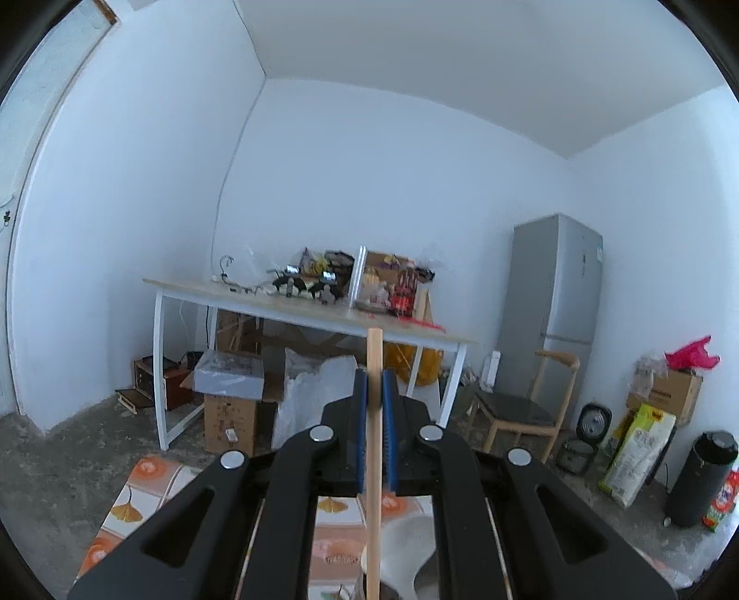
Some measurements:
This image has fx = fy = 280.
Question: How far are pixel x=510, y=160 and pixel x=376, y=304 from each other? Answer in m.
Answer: Around 2.05 m.

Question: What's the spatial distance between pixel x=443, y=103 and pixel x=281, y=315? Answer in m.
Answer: Around 2.57 m.

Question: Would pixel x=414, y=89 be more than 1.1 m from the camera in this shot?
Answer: Yes.

